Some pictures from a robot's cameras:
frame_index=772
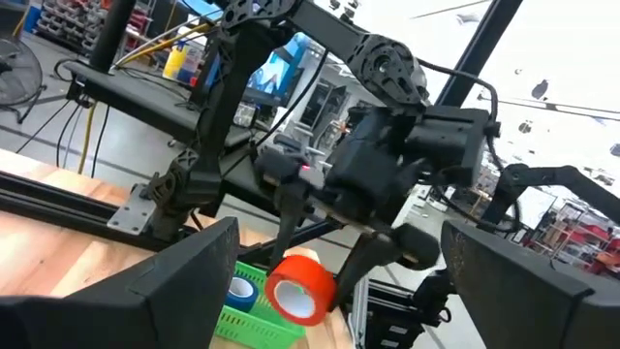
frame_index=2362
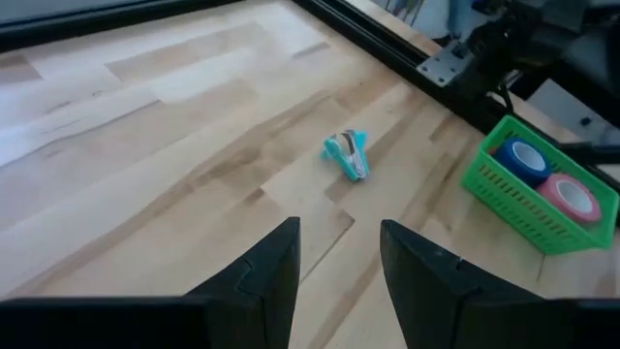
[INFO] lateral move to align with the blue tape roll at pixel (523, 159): right 0.244 meters
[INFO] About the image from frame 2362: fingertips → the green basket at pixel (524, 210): 0.329 meters
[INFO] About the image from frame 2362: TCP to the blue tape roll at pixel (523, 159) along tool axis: 0.268 meters
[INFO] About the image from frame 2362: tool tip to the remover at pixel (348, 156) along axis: 0.227 meters
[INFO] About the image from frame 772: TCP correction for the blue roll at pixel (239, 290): left 0.124 meters and down 0.272 meters
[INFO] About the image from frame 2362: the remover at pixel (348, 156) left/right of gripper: right
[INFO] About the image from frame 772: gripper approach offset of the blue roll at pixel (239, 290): 0.297 meters
